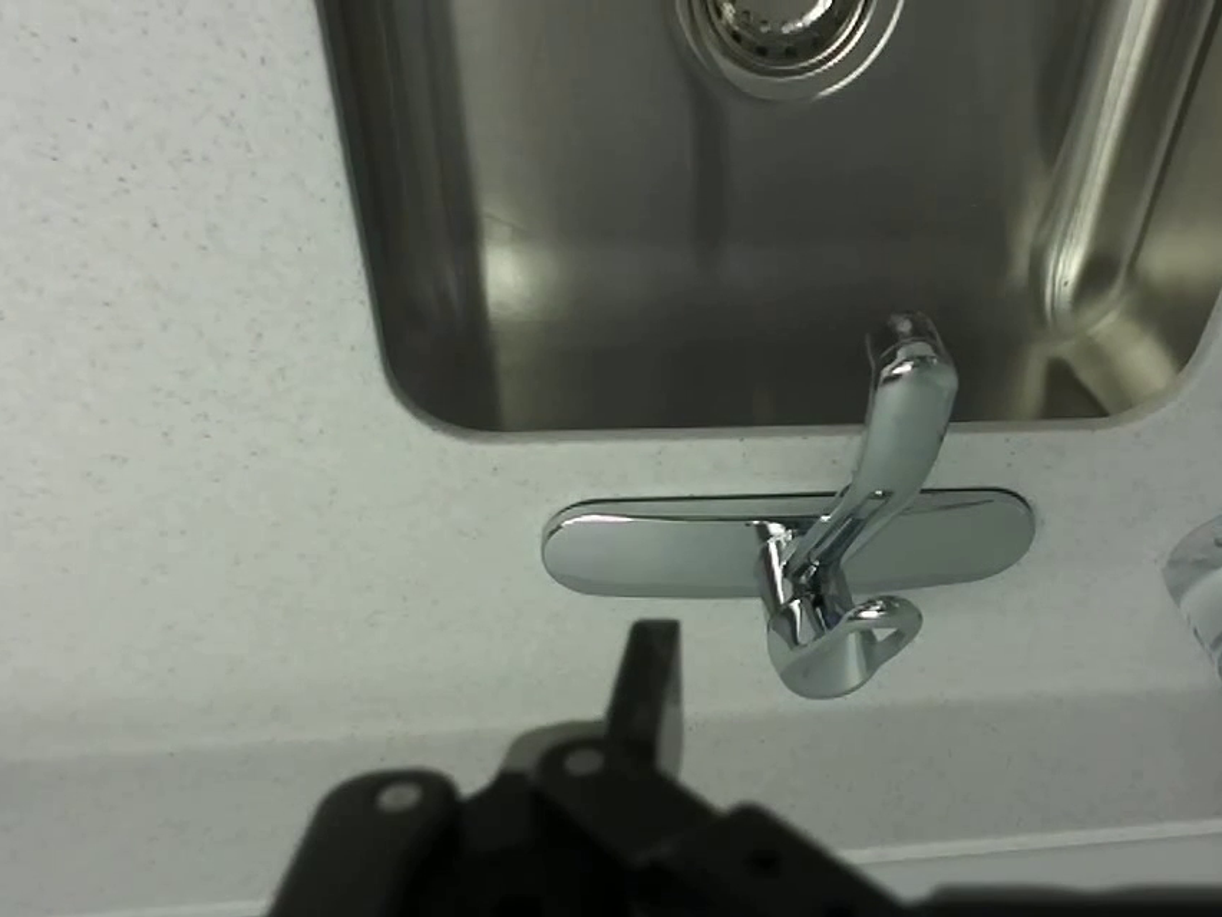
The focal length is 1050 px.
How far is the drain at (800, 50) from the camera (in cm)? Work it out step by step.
Actual size ≈ 9.7 cm
Edges: (693, 50), (879, 50)
Size in the image = 879 − 693 = 186 px
Distance from the camera = focal length × actual size / size in the image = 1050 × 9.7 / 186 = 54.8 cm
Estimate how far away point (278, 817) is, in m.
0.561
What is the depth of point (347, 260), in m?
0.415
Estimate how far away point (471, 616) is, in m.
0.553
